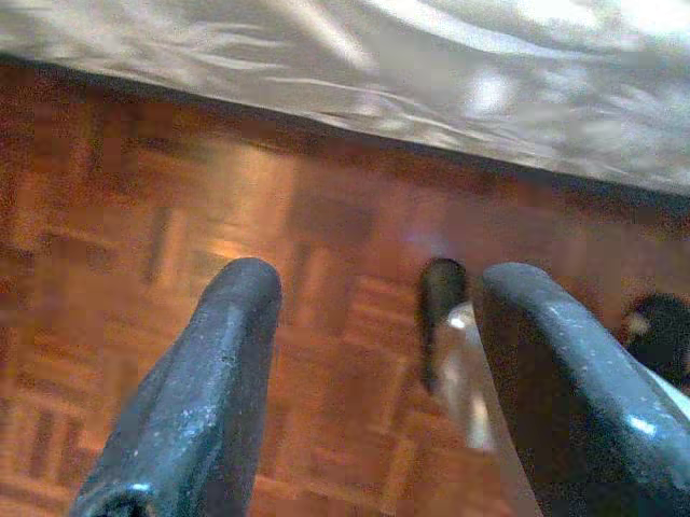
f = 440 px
(1) Give the depth of point x=581, y=163 relative to the camera. (Unit: inches) Say it as you would aloud.
Solution: fourteen inches
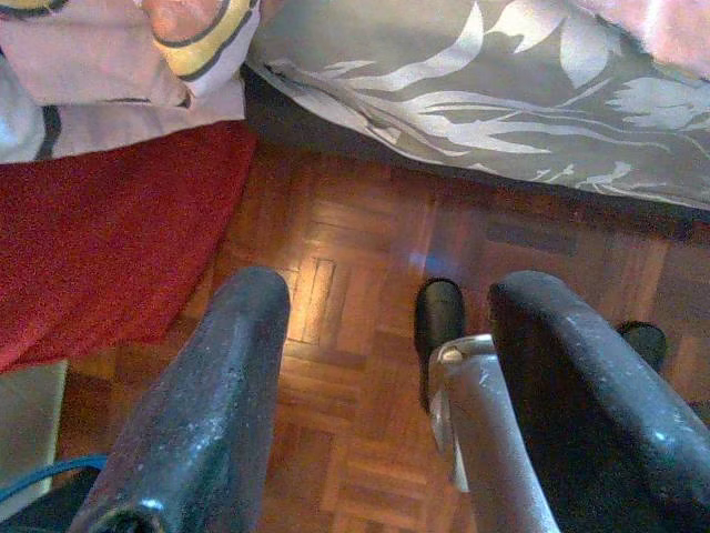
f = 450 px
(2) Give the depth of the parquet floor @ x=345, y=334 relative to the camera. (Unit: inches) Say it as you would aloud.
Solution: twenty-six inches
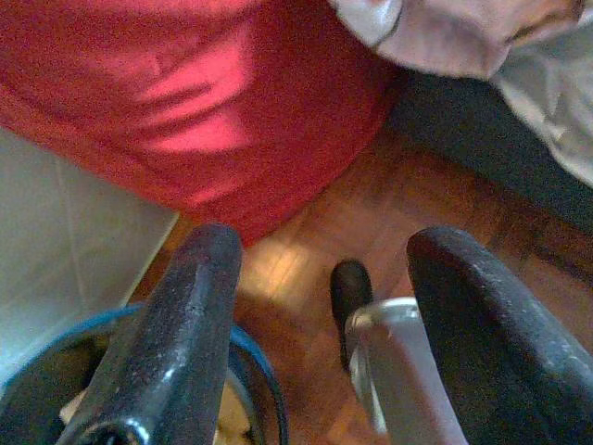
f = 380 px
(3) Give the depth of the pale wall panel @ x=65, y=250 relative to the camera. (Unit: inches) Say it as you would aloud.
Solution: eighteen inches
